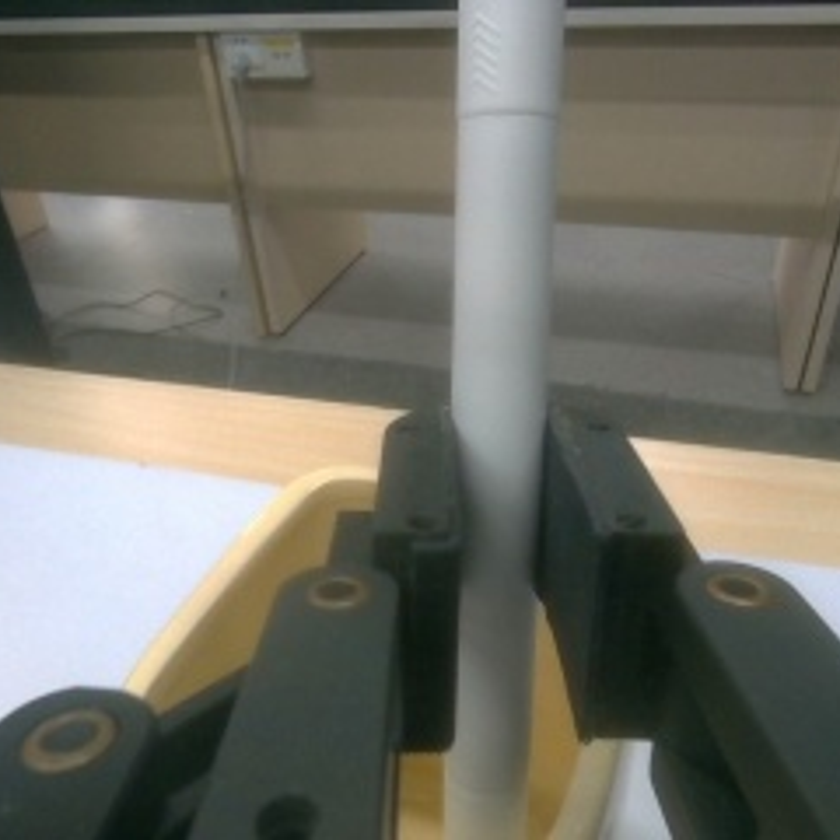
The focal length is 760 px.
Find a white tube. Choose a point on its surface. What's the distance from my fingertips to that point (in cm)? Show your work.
Where the fingertips would meet: at (489, 464), depth ≈ 11.2 cm
White tube: at (509, 43), depth ≈ 8.6 cm
Forward = object depth − fingertip depth = 8.6 − 11.2 = -2.6 cm
Right of the fingertips ≈ 0.0 cm
Down from the fingertips ≈ -4.9 cm
Total distance = √(forward² + right² + down²) = √((-2.6)² + 0.0² + (-4.9)²) = 5.5 cm
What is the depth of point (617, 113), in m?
1.32
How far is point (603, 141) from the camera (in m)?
1.35
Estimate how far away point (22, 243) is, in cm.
232.3
